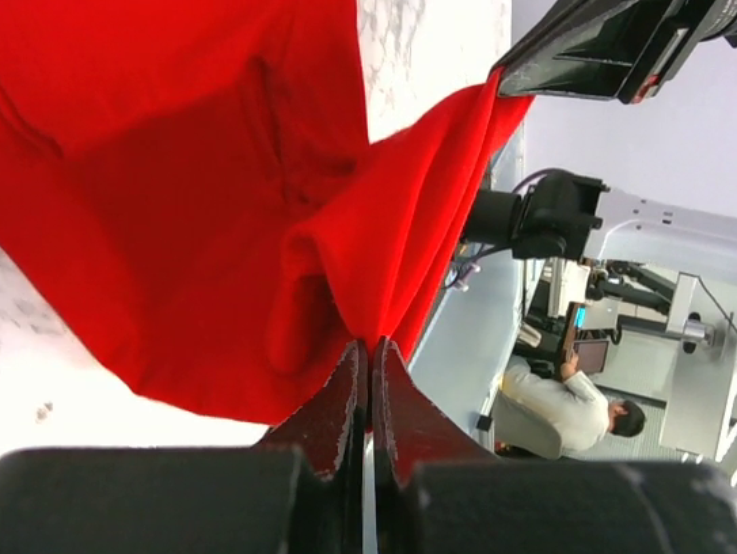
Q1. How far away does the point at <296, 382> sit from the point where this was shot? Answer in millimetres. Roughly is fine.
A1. 186 mm

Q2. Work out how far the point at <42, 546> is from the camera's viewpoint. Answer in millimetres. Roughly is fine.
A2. 30 mm

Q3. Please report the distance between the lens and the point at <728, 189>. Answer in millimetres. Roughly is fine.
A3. 768 mm

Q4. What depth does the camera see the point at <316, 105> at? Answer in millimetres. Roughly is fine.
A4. 317 mm

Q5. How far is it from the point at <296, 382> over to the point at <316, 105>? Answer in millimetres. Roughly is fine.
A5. 191 mm

